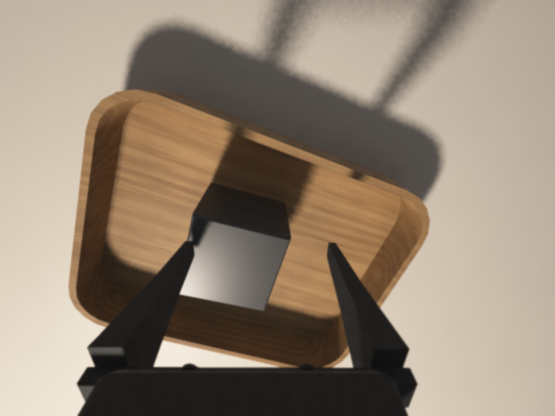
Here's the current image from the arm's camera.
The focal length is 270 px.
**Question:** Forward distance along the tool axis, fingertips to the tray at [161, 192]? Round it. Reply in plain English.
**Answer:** 6 centimetres in the pointing direction.

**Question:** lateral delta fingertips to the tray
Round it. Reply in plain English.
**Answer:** Probably 8 centimetres to the left.

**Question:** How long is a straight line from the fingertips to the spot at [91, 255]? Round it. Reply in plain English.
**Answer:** About 14 centimetres straight-line.

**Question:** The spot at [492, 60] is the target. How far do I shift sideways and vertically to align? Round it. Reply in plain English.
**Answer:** Move 15 centimetres to the right and 10 centimetres up.

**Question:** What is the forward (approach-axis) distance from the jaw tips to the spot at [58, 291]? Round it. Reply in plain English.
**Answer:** Roughly 6 centimetres ahead of the tips.

